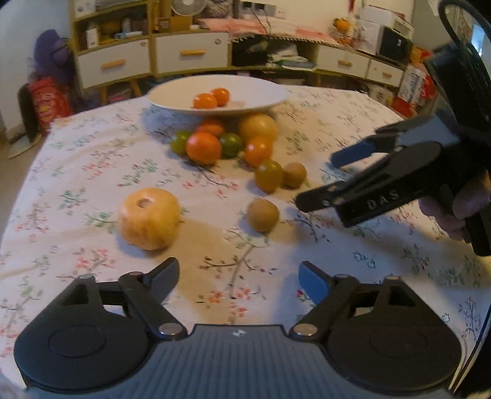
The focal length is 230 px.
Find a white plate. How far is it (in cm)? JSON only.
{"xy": [172, 98], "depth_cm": 31.5}
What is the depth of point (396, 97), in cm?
142.6
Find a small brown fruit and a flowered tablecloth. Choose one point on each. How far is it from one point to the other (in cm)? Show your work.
Small brown fruit: pixel (262, 215), depth ≈ 17.7 cm
Flowered tablecloth: pixel (77, 172), depth ≈ 22.2 cm
Offset across the image ≈ 21.8 cm
Depth offset = 22.2 − 17.7 = 4.5 cm
Straight-line distance = √(offset across the image² + depth offset²) = √(21.8² + 4.5²) = 22.3 cm
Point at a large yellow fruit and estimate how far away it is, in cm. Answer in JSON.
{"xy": [149, 218], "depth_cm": 14.8}
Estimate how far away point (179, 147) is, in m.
0.243
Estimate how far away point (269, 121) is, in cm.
26.0
